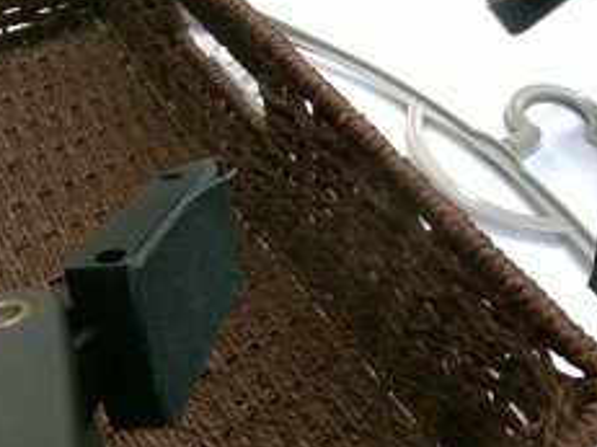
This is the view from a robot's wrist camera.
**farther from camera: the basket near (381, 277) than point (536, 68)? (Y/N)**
N

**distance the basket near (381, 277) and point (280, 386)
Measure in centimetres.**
7.5

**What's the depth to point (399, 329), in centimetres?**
19.2

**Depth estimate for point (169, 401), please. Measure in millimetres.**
87

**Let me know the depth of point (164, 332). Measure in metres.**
0.087

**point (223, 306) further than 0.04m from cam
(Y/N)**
Y

